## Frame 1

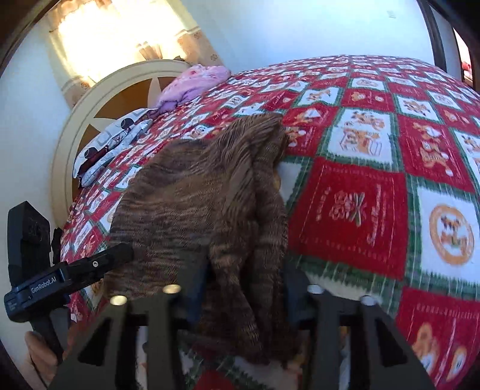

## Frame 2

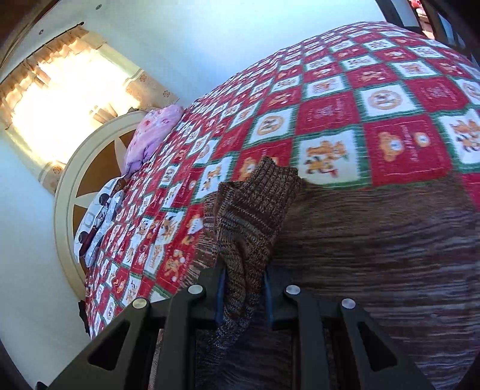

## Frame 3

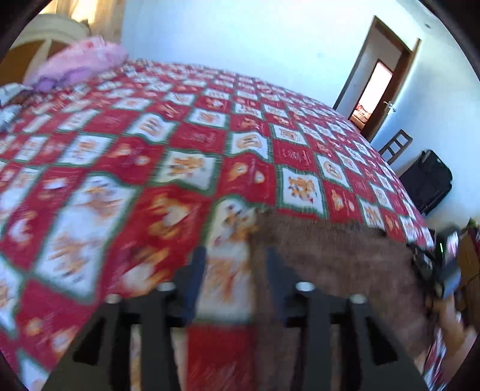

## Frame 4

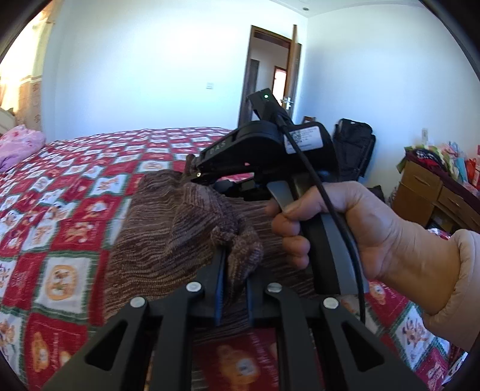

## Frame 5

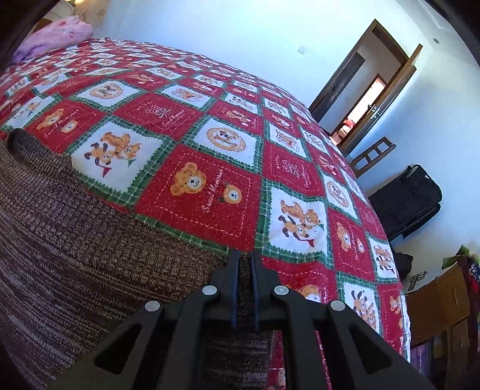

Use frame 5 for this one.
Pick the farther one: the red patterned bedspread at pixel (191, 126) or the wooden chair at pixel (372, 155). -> the wooden chair
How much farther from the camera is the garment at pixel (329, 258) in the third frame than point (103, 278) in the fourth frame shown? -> 53 mm
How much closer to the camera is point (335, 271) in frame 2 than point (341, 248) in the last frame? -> 72 mm
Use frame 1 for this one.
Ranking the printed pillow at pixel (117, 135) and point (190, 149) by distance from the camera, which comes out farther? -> the printed pillow at pixel (117, 135)
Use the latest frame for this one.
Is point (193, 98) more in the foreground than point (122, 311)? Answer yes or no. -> no
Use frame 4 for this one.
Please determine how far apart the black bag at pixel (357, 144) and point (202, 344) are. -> 1922 mm
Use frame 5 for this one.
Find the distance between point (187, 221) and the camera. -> 119 mm
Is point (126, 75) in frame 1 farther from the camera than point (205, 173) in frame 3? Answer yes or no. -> yes
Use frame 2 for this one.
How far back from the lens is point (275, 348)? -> 92 mm
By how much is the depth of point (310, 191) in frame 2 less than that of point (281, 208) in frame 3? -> 78 mm
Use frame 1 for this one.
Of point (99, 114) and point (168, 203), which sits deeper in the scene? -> point (99, 114)
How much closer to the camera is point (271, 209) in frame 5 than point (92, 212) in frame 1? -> 163 mm
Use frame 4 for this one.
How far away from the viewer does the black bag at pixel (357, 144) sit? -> 1425 mm
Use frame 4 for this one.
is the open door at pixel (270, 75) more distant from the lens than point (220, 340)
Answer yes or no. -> yes
